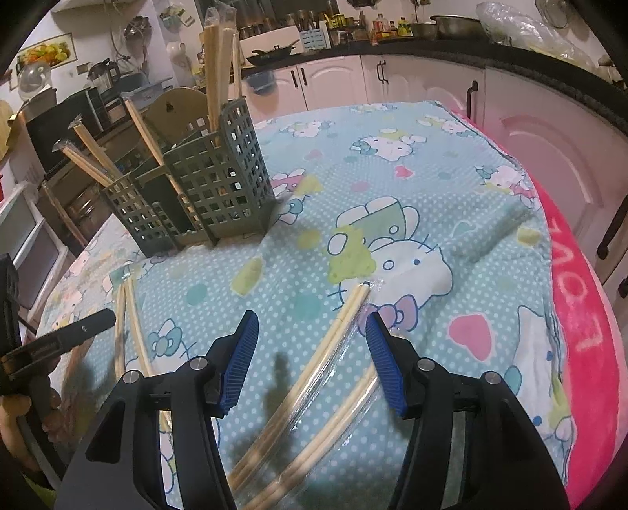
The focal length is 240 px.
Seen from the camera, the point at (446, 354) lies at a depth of 11.5 cm.
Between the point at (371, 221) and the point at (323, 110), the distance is 44.2 cm.
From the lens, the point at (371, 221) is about 19.5 cm away.
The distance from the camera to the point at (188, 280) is 20.3 cm.
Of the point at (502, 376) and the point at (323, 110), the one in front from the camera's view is the point at (502, 376).
